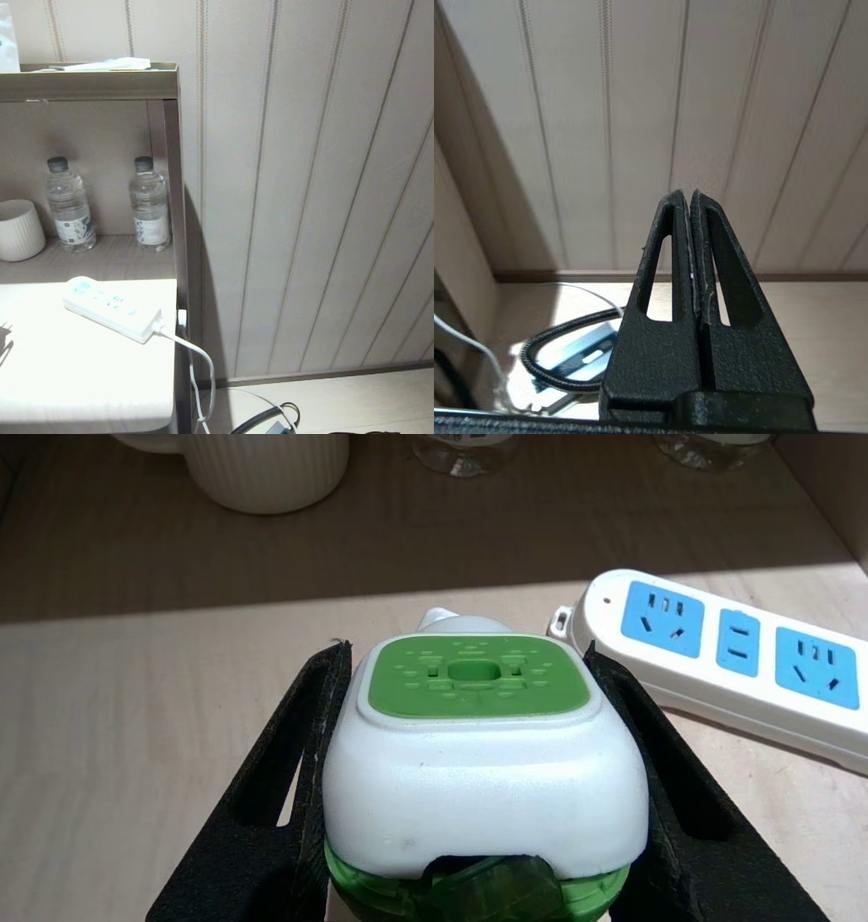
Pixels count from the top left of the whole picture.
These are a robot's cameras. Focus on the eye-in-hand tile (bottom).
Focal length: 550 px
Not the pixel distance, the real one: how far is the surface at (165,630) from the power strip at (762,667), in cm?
26.2 centimeters
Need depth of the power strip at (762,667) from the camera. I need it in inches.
9.2 inches
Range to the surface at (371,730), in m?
0.078 meters
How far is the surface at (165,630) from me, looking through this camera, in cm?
25.3 centimeters
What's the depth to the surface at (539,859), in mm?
74 millimeters
